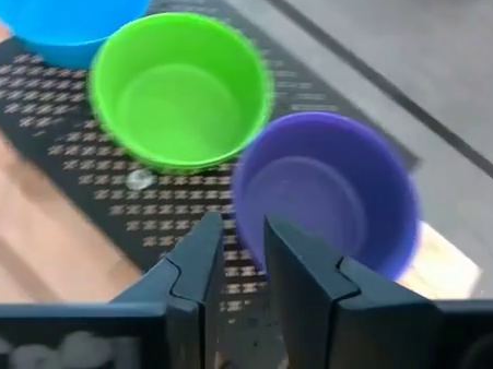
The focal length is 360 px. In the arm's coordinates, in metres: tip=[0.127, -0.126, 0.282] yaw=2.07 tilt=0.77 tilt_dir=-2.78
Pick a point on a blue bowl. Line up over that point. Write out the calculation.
Blue bowl: at (61, 12)
Spot straight below the gripper: (188, 295)
Gap right in the picture ≈ -0.125 m
Gap up in the picture ≈ 0.214 m
Picture right, in the arm's axes = (cos(yaw), sin(yaw)) = (cos(2.07), sin(2.07)) = (-0.479, 0.878)
Picture up, in the arm's axes = (-sin(yaw), cos(yaw)) = (-0.878, -0.479)
Move = gap right × picture right + gap up × picture up = -0.125 × (-0.479, 0.878) + 0.214 × (-0.878, -0.479) = (-0.128, -0.212) m
New position = tip + move = (0.127, -0.126) + (-0.128, -0.212) = (-0.001, -0.338) m
Distance to move = √((-0.128)² + (-0.212)²) = 0.248 m
Lined up before moving (within 0.02 m)? 0.248 ≥ 0.02, so no
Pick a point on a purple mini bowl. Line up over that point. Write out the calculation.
Purple mini bowl: at (321, 174)
Spot straight below the gripper: (188, 295)
Gap right in the picture ≈ 0.088 m
Gap up in the picture ≈ 0.077 m
Picture right, in the arm's axes = (cos(yaw), sin(yaw)) = (cos(2.07), sin(2.07)) = (-0.479, 0.878)
Picture up, in the arm's axes = (-sin(yaw), cos(yaw)) = (-0.878, -0.479)
Move = gap right × picture right + gap up × picture up = 0.088 × (-0.479, 0.878) + 0.077 × (-0.878, -0.479) = (-0.110, 0.040) m
New position = tip + move = (0.127, -0.126) + (-0.110, 0.040) = (0.017, -0.086) m
Distance to move = √((-0.110)² + 0.040²) = 0.117 m
Lined up before moving (within 0.02 m)? 0.117 ≥ 0.02, so no
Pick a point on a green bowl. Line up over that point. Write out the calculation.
Green bowl: at (180, 85)
Spot straight below the gripper: (188, 295)
Gap right in the picture ≈ -0.021 m
Gap up in the picture ≈ 0.151 m
Picture right, in the arm's axes = (cos(yaw), sin(yaw)) = (cos(2.07), sin(2.07)) = (-0.479, 0.878)
Picture up, in the arm's axes = (-sin(yaw), cos(yaw)) = (-0.878, -0.479)
Move = gap right × picture right + gap up × picture up = -0.021 × (-0.479, 0.878) + 0.151 × (-0.878, -0.479) = (-0.123, -0.091) m
New position = tip + move = (0.127, -0.126) + (-0.123, -0.091) = (0.004, -0.217) m
Distance to move = √((-0.123)² + (-0.091)²) = 0.153 m
Lined up before moving (within 0.02 m)? 0.153 ≥ 0.02, so no
